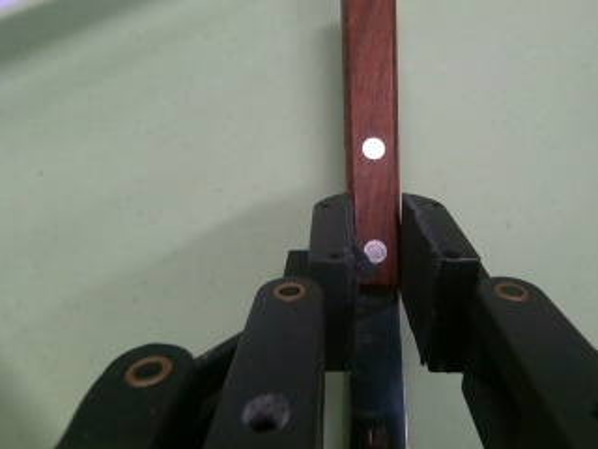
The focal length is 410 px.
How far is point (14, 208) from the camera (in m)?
0.10
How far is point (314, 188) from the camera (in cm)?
12.1
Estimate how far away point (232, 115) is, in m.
0.12
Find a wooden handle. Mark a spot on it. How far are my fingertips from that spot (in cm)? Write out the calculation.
Where the fingertips would meet: pixel (370, 231), depth ≈ 11.2 cm
Wooden handle: pixel (365, 163), depth ≈ 9.8 cm
Ahead = object depth − fingertip depth = 9.8 − 11.2 = -1.4 cm
Right of the fingertips ≈ -0.2 cm
Down from the fingertips ≈ -1.7 cm
Straight-line distance = √(ahead² + right² + down²) = √((-1.4)² + (-0.2)² + (-1.7)²) = 2.2 cm
